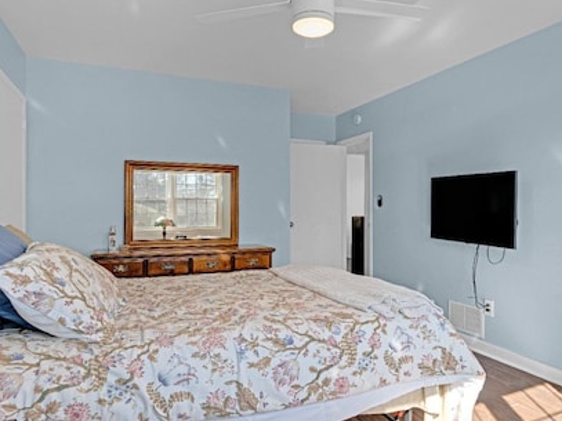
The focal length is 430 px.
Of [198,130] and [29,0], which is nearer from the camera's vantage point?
[29,0]

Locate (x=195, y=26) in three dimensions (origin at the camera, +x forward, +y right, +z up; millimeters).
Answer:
(3264, -610, 1335)

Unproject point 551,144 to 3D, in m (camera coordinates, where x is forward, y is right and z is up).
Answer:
(2.98, 1.96, 0.48)

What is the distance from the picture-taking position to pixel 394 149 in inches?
186

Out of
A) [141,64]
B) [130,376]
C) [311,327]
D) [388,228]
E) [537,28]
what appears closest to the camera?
[130,376]

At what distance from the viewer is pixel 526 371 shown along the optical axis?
3.09m

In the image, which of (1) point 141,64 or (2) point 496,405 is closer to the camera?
(2) point 496,405

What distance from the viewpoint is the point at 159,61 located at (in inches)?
159

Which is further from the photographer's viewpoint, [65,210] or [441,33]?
[65,210]

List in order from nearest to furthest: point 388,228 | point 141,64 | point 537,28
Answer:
1. point 537,28
2. point 141,64
3. point 388,228

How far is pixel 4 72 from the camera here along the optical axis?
335 centimetres

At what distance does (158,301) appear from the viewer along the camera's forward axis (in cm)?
227

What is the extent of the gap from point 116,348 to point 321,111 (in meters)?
4.70

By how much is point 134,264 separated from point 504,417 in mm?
3070

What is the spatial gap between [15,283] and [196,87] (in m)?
3.33

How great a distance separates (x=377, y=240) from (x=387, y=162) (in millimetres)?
935

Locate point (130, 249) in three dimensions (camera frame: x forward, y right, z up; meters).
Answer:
(4.21, -1.40, -0.37)

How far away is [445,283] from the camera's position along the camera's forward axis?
394cm

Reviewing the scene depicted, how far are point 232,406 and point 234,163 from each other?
3288 mm

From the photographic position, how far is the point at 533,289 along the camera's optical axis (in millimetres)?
3104

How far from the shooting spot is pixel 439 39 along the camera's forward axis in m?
3.28

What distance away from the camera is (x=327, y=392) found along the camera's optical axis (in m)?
1.75

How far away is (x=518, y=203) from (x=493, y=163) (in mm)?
412
